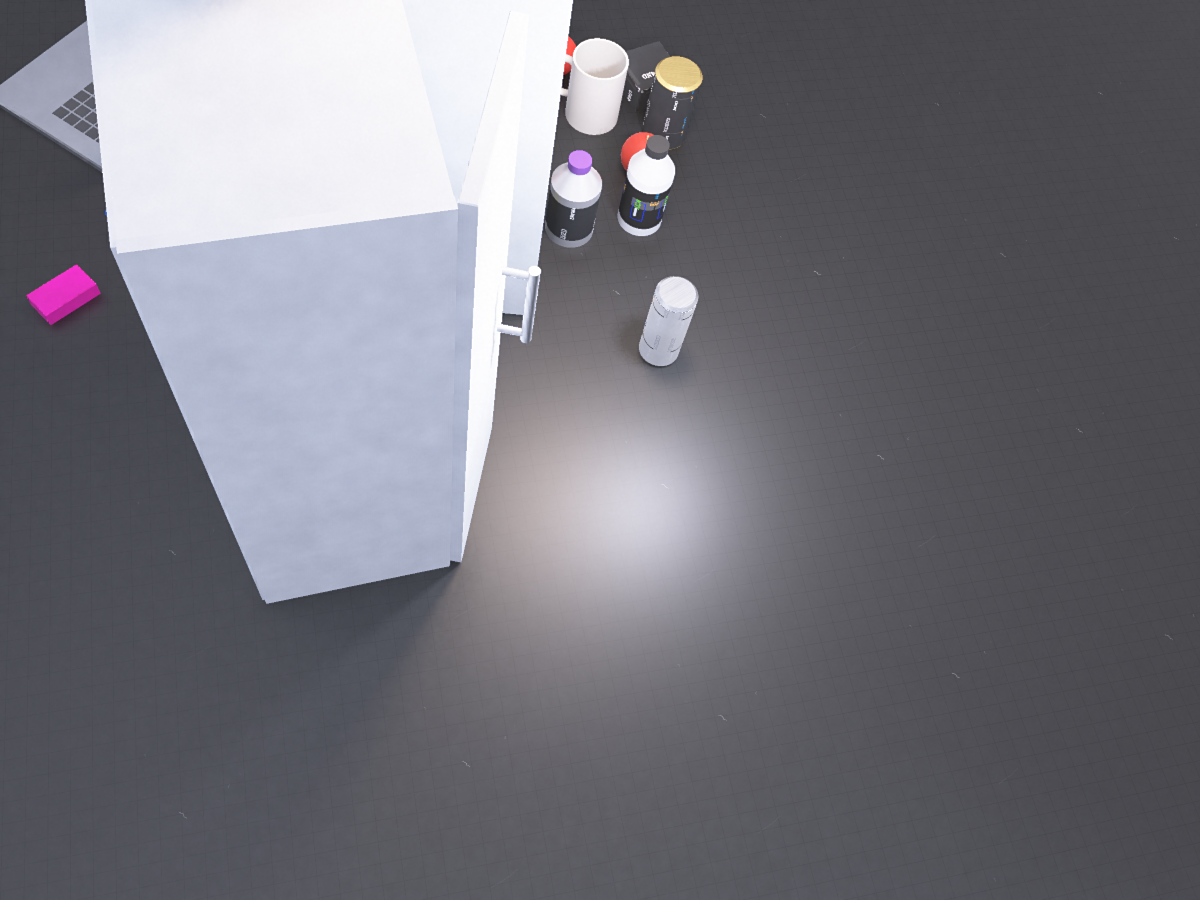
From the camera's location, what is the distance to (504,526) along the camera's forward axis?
1.317 m

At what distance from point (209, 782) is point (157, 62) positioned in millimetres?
738

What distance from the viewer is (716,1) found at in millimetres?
1770

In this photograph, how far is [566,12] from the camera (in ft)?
3.316

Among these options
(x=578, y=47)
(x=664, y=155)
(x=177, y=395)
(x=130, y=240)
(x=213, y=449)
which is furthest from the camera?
(x=578, y=47)

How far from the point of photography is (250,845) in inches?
44.27

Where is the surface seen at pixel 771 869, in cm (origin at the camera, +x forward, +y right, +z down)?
(118.0, 18.3, 44.8)

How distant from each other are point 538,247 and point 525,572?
0.387 m

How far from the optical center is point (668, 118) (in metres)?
1.555

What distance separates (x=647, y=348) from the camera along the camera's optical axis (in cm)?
141.9

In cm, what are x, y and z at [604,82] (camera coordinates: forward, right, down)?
(152.0, 0.6, -50.5)

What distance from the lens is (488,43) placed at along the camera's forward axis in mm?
1045

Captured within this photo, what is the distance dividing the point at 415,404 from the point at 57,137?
2.867 feet

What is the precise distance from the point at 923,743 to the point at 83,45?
1.444m

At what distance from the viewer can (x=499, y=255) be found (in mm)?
963

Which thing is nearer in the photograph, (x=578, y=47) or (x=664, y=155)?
(x=664, y=155)
